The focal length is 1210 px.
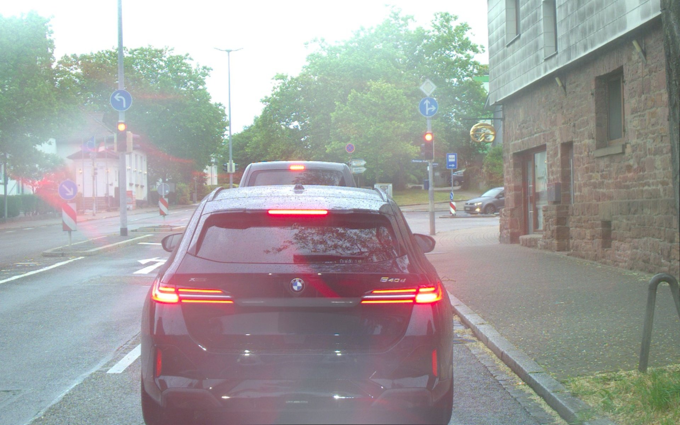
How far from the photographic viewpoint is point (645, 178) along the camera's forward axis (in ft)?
59.5

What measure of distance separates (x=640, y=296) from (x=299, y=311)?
9050 millimetres

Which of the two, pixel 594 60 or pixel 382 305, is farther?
pixel 594 60

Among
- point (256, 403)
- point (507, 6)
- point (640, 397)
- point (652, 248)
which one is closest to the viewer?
point (256, 403)

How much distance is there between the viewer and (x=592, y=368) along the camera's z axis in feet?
31.2

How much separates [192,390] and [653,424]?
8.78 ft

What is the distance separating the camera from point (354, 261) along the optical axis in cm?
665

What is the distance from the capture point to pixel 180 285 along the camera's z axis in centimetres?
663

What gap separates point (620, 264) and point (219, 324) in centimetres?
1351

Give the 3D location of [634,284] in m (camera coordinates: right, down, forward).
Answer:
(3.97, 1.01, 16.22)

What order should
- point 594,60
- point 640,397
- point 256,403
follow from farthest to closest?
point 594,60, point 640,397, point 256,403

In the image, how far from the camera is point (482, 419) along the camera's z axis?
260 inches

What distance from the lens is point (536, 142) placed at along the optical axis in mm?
25830

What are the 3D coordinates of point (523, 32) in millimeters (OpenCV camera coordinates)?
(4055, -3803, 26401)

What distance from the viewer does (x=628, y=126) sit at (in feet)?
65.1

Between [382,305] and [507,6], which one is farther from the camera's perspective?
[507,6]

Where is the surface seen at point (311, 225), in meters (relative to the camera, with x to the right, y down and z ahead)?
(-0.15, 0.09, 6.64)

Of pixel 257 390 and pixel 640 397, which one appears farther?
pixel 640 397

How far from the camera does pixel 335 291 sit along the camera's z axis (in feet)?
21.7

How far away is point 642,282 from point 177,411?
10921mm

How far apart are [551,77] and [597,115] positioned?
2.56 meters

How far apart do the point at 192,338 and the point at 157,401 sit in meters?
0.38

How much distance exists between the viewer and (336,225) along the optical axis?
6613 mm
